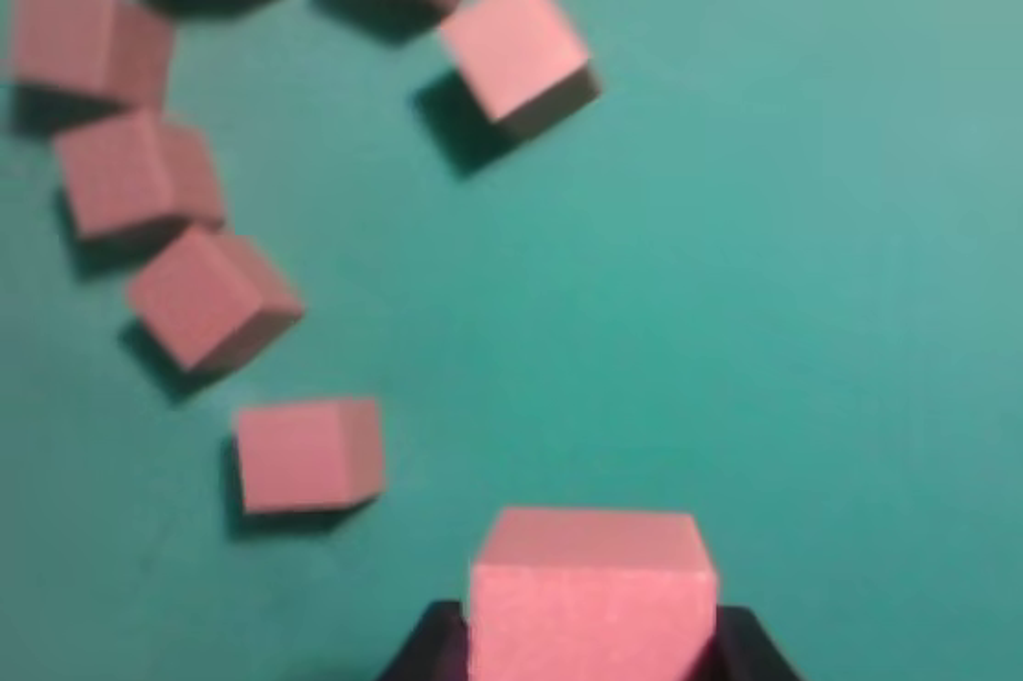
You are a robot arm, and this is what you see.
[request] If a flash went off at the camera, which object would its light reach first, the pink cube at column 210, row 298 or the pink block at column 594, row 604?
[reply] the pink block
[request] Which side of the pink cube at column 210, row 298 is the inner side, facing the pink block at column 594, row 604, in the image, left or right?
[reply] right
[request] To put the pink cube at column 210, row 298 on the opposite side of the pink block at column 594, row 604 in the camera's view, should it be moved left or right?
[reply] right
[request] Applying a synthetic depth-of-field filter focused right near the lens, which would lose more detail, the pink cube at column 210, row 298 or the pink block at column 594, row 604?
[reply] the pink cube
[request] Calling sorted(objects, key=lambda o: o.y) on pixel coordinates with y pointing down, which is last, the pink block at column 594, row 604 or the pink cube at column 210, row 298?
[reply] the pink block
